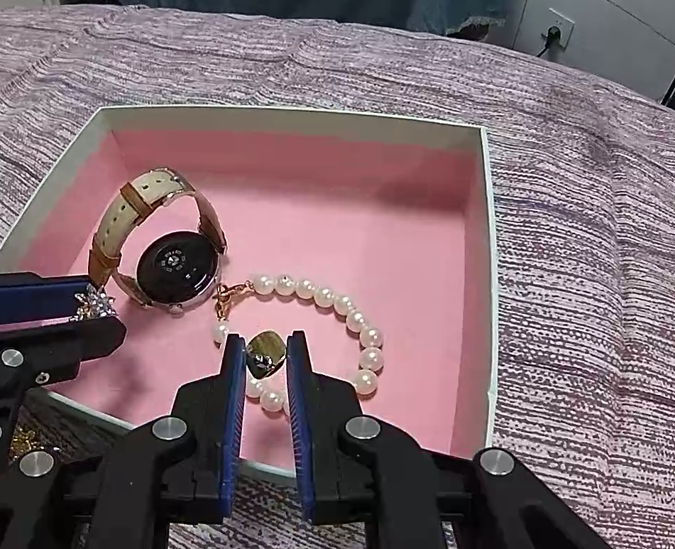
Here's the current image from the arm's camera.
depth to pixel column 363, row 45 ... 306 millimetres
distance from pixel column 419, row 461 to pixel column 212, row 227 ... 147 millimetres
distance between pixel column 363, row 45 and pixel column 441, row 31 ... 554 millimetres
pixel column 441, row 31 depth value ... 739 millimetres
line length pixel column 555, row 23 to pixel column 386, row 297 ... 1211 millimetres
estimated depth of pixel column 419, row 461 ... 74 millimetres
